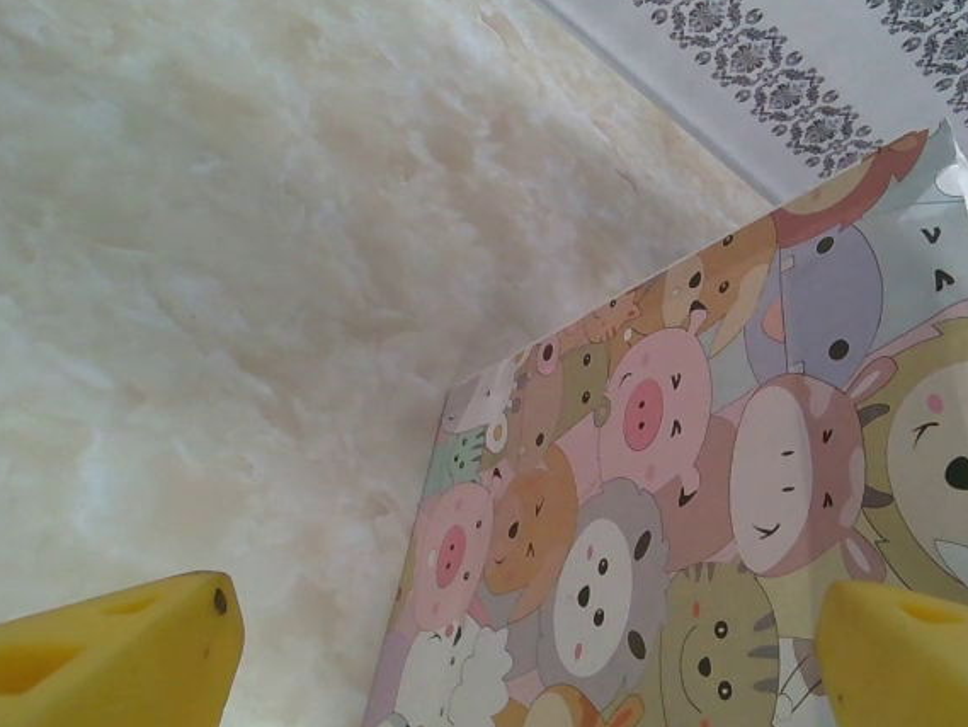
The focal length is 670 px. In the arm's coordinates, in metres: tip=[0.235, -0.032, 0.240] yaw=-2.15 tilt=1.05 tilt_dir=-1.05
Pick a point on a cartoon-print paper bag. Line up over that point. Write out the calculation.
Cartoon-print paper bag: at (705, 462)
Spot straight below the gripper: (159, 642)
Error right in the image ≈ 0.101 m
Error up in the image ≈ 0.049 m
Image right, in the arm's axes = (cos(yaw), sin(yaw)) = (cos(-2.15), sin(-2.15)) = (-0.547, -0.837)
Image up, in the arm's axes = (-sin(yaw), cos(yaw)) = (0.837, -0.547)
Move = error right × image right + error up × image up = 0.101 × (-0.547, -0.837) + 0.049 × (0.837, -0.547) = (-0.014, -0.111) m
Goal = tip + move = (0.235, -0.032) + (-0.014, -0.111) = (0.221, -0.143) m
Length of the move = √((-0.014)² + (-0.111)²) = 0.112 m
Lined up before the move (within 0.02 m)? 0.112 ≥ 0.02, so no
